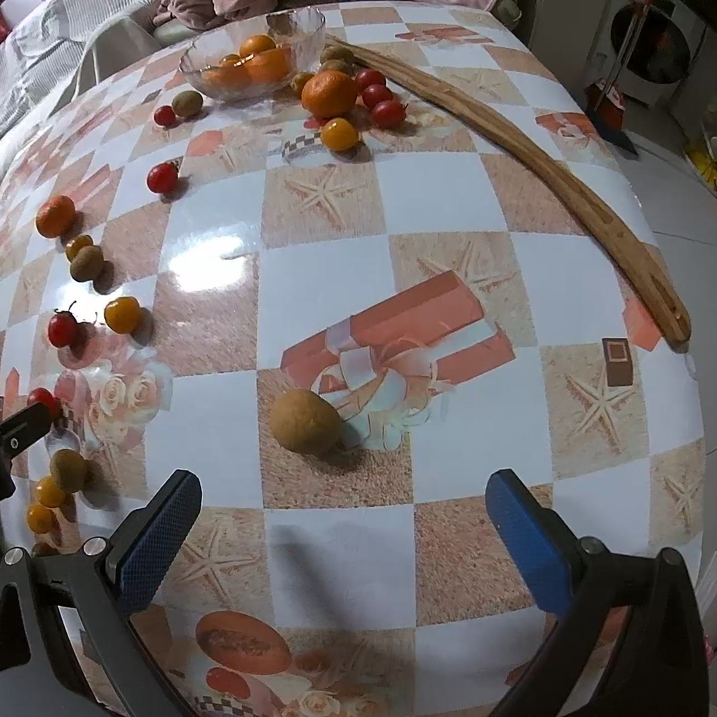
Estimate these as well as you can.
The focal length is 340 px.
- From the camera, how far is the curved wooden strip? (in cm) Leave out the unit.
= 14.5
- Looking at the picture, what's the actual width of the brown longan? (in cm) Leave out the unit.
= 3.0
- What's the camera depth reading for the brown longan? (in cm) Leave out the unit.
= 12.3
